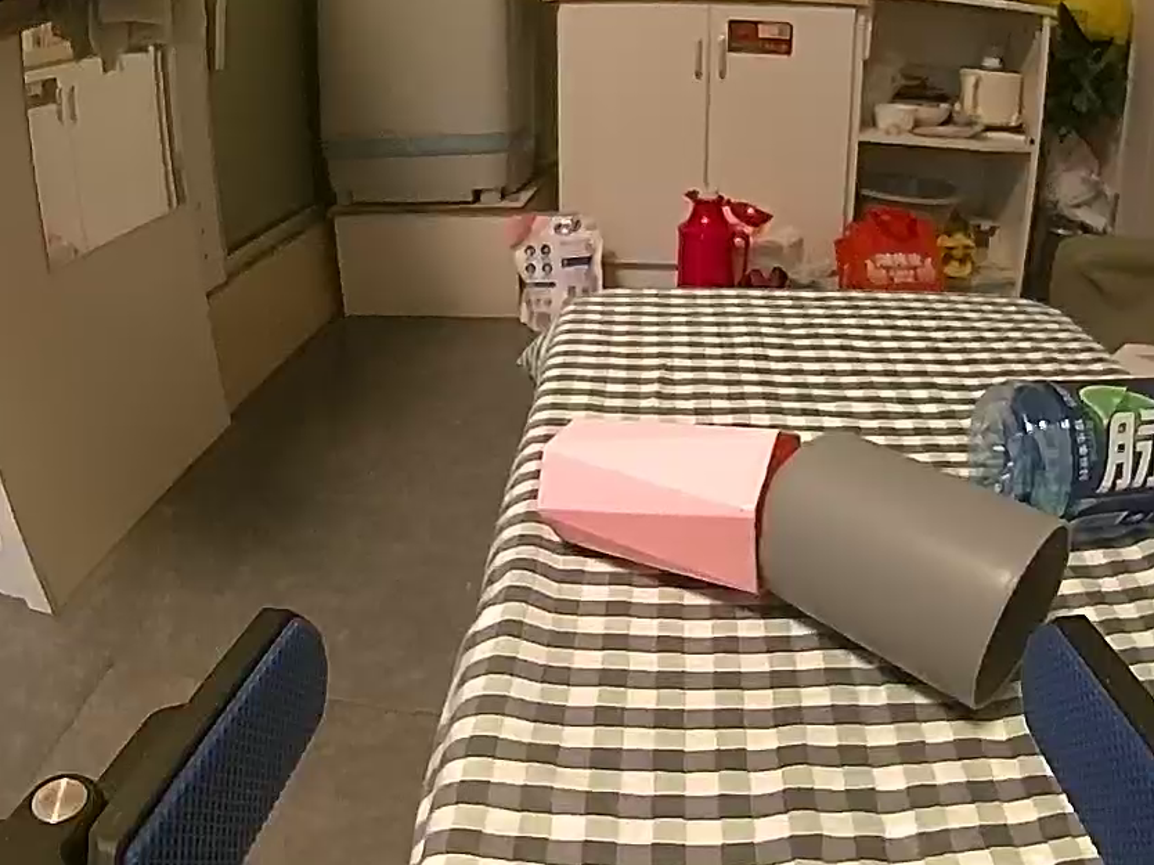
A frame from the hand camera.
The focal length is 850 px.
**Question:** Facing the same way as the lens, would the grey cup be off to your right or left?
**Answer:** right

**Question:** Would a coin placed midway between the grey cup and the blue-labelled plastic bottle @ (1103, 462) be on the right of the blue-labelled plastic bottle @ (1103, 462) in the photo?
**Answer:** no

